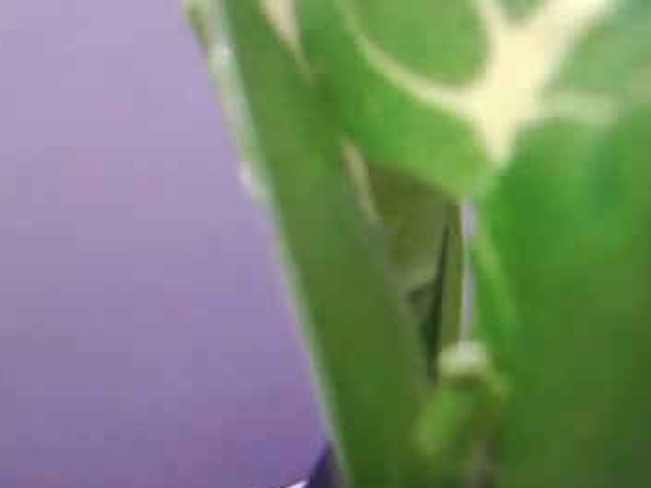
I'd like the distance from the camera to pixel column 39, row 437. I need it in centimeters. Estimated at 84.0 cm.
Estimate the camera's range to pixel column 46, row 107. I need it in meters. It's roughly 0.712 m from the lens.
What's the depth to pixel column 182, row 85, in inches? Around 31.2 in.
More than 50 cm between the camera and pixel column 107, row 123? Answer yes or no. Yes
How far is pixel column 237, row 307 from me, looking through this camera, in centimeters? The depth is 95.7 cm.
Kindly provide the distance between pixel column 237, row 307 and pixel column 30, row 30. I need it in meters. Estimated: 0.376 m.
